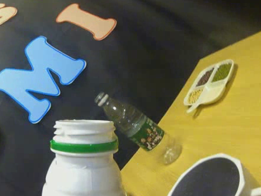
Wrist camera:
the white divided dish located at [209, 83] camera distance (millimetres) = 499
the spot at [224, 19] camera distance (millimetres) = 747
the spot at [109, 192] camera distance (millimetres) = 86
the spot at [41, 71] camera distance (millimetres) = 721
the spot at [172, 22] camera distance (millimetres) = 877
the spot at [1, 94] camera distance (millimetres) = 652
